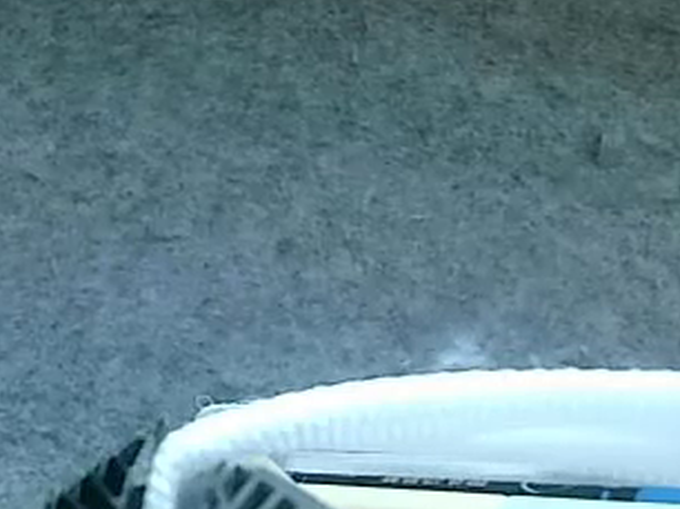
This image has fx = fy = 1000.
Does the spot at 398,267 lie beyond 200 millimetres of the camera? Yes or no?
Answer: Yes.
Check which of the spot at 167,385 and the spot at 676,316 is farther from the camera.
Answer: The spot at 676,316.
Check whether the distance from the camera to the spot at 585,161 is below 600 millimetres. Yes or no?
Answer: Yes.
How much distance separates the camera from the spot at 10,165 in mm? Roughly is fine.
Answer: 298 millimetres.
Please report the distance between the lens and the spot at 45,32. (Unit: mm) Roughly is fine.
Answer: 320 millimetres.
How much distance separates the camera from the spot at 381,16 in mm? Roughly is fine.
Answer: 353 millimetres.
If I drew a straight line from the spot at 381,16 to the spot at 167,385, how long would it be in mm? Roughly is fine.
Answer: 151 millimetres.
